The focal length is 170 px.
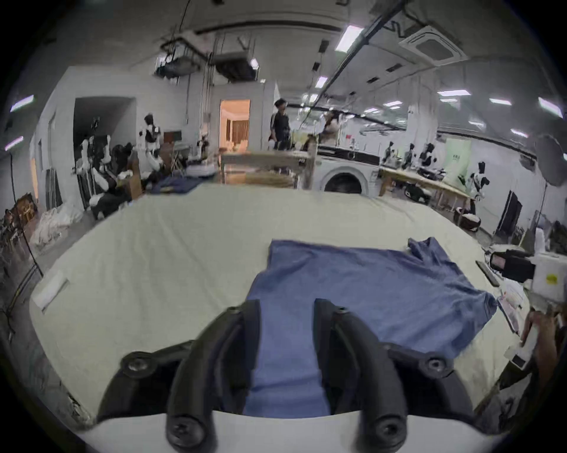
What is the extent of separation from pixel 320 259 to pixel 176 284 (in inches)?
13.04

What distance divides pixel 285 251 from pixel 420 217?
0.832 meters

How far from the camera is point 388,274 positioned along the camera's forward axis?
0.360 meters

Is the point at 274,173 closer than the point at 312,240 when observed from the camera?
No

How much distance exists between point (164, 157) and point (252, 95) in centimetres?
370.8

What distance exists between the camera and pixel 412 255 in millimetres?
412

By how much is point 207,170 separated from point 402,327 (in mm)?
3935

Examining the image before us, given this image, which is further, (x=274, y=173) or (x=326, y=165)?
(x=274, y=173)

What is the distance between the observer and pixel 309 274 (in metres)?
0.358

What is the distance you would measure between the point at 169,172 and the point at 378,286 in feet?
12.764

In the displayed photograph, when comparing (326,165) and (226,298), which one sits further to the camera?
(326,165)

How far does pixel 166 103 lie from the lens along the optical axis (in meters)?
3.367

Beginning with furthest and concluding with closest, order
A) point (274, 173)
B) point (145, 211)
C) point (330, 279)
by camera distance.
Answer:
point (274, 173)
point (145, 211)
point (330, 279)

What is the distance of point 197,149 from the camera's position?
3.027 metres

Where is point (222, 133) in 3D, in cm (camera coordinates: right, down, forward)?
(-237.1, -362.7, 556.7)

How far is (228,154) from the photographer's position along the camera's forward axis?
4.316 feet

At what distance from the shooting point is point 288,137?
8.273 ft

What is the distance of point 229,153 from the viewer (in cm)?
134.2

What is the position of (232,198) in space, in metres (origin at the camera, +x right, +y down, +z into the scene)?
(-0.240, -0.137, 0.763)

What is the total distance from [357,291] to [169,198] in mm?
853

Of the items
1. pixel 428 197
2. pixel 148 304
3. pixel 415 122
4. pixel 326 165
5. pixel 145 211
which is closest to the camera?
pixel 148 304

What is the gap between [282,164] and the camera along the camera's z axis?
143.5cm

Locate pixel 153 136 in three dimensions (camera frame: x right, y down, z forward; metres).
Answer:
(-2.560, -1.787, 2.321)
